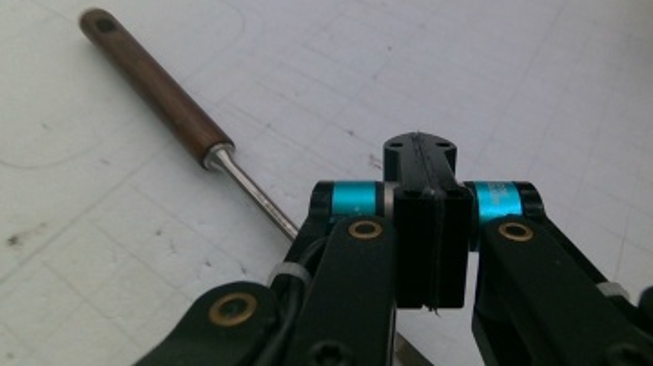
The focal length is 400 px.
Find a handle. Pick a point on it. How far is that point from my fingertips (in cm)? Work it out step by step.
Where the fingertips would meet: at (411, 174), depth ≈ 11.4 cm
Handle: at (196, 131), depth ≈ 17.1 cm
Ahead = object depth − fingertip depth = 17.1 − 11.4 = 5.7 cm
Right of the fingertips ≈ -8.8 cm
Down from the fingertips ≈ -1.5 cm
Distance = √(ahead² + right² + down²) = √(5.7² + (-8.8)² + (-1.5)²) = 10.6 cm
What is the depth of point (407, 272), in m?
0.08
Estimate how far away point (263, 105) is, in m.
0.20
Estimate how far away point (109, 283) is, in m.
0.15
